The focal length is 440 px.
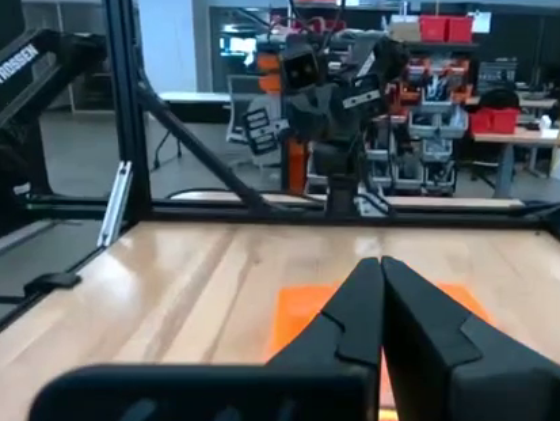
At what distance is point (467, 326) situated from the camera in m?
0.066

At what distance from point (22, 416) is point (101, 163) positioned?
3.678m

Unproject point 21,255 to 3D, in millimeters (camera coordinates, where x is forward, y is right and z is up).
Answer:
(2689, -1459, -256)

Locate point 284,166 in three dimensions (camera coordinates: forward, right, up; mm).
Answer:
(2601, 32, 261)

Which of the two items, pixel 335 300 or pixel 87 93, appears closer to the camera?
pixel 335 300

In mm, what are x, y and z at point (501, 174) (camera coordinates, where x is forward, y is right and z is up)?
(2366, 1267, 205)

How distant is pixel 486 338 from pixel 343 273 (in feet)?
1.759

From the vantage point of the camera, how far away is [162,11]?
4.487 meters

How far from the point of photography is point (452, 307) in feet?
0.240

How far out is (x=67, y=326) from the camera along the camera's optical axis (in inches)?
19.67

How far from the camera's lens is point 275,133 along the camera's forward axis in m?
0.562

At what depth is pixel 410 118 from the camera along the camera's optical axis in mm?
2139

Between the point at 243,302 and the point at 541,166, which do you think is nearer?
the point at 243,302

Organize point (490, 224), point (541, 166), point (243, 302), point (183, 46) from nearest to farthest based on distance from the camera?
point (243, 302), point (490, 224), point (541, 166), point (183, 46)

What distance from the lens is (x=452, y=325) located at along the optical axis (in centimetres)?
6.7

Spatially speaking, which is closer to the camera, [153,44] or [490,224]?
[490,224]

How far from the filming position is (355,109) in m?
0.558

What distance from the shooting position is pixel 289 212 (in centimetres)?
77.0

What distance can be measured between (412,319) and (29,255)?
299.2 cm

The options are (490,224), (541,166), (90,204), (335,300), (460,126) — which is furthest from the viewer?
(541,166)

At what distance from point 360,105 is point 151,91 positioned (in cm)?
36.4

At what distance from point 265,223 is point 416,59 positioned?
165.4 cm

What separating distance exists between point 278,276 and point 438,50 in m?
1.841
